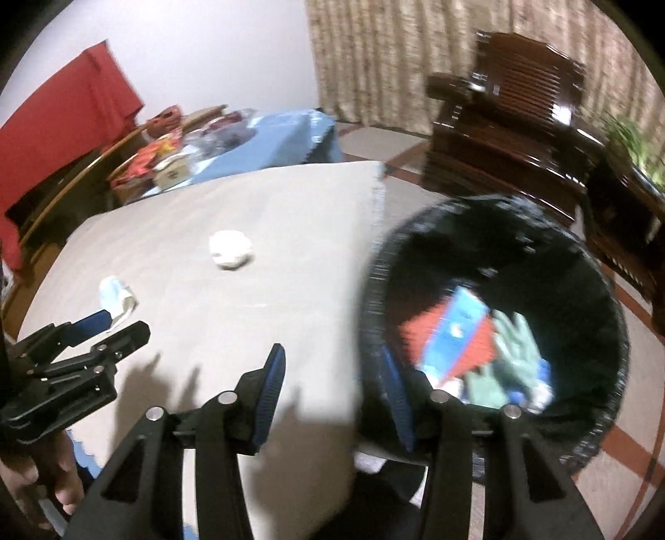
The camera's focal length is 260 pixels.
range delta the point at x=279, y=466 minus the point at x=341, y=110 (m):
-1.887
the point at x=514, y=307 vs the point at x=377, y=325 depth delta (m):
0.085
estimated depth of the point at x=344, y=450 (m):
0.182
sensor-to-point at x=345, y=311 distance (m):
0.260
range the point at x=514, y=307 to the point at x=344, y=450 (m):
0.304
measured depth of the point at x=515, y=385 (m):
0.241
